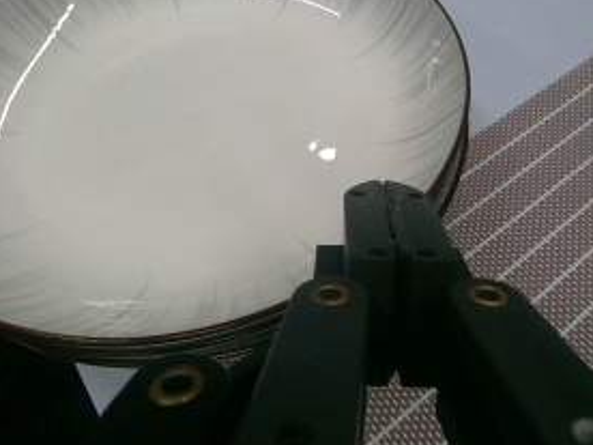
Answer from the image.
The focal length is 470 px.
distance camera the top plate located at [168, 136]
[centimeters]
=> 19.7 cm
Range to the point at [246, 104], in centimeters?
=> 19.9 cm
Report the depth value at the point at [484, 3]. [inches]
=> 9.1 in
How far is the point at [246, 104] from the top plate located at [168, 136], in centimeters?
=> 3.4 cm
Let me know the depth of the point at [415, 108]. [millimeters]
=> 172 mm
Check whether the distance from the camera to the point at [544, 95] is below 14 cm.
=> no
